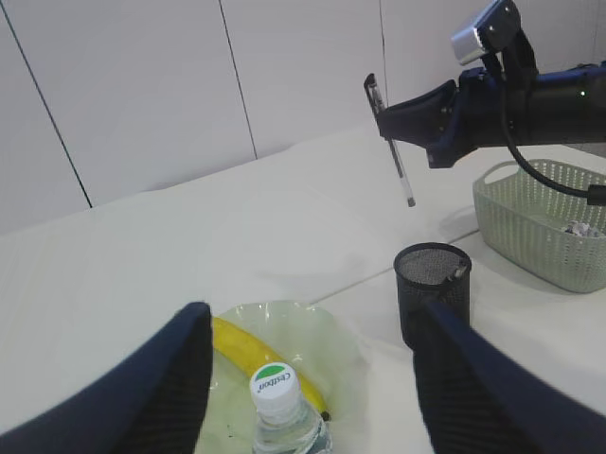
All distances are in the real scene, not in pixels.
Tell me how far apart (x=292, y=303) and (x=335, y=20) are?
0.757 metres

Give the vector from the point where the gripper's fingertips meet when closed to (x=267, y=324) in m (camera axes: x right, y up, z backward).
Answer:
(-0.046, -0.106, -0.442)

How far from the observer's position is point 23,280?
807mm

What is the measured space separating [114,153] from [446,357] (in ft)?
3.328

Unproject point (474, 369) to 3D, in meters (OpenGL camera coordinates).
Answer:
(0.031, -0.029, -0.085)

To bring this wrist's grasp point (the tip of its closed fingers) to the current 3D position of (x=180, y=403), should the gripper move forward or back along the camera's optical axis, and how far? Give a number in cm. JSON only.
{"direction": "back", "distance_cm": 2.6}

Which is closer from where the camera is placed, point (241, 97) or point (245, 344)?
point (245, 344)

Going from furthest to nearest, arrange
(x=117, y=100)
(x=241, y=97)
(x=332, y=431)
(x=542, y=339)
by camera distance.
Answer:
(x=241, y=97)
(x=117, y=100)
(x=542, y=339)
(x=332, y=431)

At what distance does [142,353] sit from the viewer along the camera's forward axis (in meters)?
0.091

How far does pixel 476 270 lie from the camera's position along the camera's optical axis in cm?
64.2

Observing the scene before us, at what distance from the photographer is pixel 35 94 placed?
2.939ft

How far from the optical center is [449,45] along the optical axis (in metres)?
1.238

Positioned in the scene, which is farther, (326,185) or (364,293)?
(326,185)

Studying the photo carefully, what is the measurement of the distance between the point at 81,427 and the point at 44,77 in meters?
0.985

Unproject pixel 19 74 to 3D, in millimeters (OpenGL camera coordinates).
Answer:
(-528, 254, -872)

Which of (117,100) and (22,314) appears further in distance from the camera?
(117,100)

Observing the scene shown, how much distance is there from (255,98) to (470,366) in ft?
3.418

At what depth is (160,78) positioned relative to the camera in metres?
0.975

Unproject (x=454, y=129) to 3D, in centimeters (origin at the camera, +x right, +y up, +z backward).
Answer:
(14.1, 7.7, -43.9)

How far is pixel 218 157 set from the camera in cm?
110.0

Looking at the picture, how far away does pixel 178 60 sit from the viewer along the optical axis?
0.974m

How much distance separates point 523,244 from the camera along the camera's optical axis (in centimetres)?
59.6

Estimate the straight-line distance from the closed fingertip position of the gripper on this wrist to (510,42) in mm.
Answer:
355

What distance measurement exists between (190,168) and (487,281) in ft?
2.339

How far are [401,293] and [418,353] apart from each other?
0.411 metres

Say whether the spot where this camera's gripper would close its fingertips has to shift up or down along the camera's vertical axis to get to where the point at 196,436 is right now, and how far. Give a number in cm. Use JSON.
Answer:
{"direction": "down", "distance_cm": 2.0}

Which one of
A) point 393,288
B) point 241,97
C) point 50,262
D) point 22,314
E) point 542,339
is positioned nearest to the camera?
point 542,339
